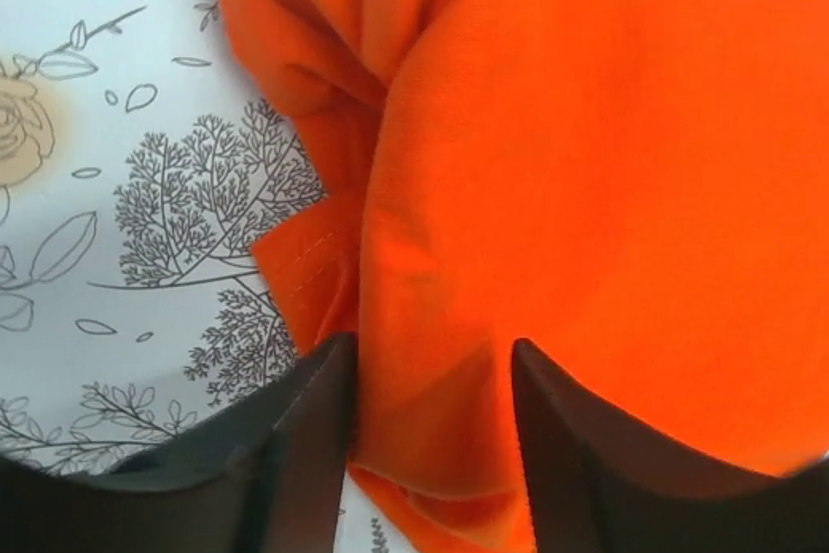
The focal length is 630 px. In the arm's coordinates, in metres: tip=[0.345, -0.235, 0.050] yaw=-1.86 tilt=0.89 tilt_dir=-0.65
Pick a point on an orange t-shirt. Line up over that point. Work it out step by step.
Orange t-shirt: pixel (633, 128)
Spot straight below the gripper: (429, 349)
Offset right in the image ~ 0.072 m
Offset up in the image ~ 0.060 m
Image right, in the arm's axes = (cos(yaw), sin(yaw)) = (cos(-1.86), sin(-1.86)) = (-0.285, -0.958)
Image up, in the arm's axes = (-sin(yaw), cos(yaw)) = (0.958, -0.285)
Move = offset right * image right + offset up * image up = 0.072 * (-0.285, -0.958) + 0.060 * (0.958, -0.285) = (0.037, -0.086) m
New position = tip + move = (0.345, -0.235) + (0.037, -0.086) = (0.382, -0.321) m
Length of the move = sqrt(0.037**2 + (-0.086)**2) = 0.094 m
Already lined up (within 0.02 m)? 0.094 >= 0.02, so no
